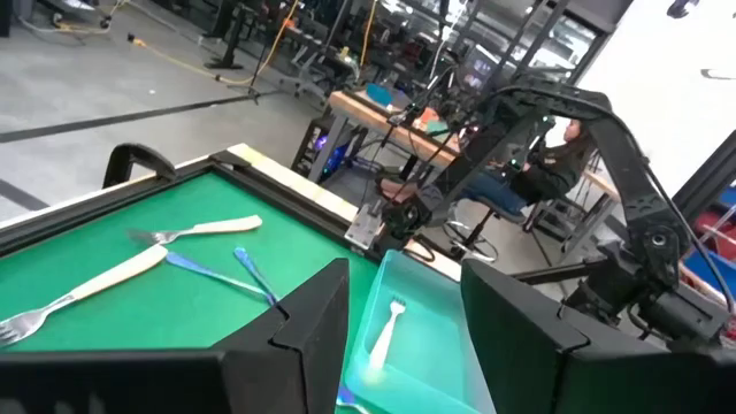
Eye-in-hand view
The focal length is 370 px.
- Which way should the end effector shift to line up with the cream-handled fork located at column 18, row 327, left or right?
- left
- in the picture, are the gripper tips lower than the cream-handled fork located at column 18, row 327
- no
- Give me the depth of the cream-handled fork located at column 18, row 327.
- about 31.8 centimeters
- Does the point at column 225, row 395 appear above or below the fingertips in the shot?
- below
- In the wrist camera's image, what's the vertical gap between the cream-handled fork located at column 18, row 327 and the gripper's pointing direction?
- 14.7 centimeters down
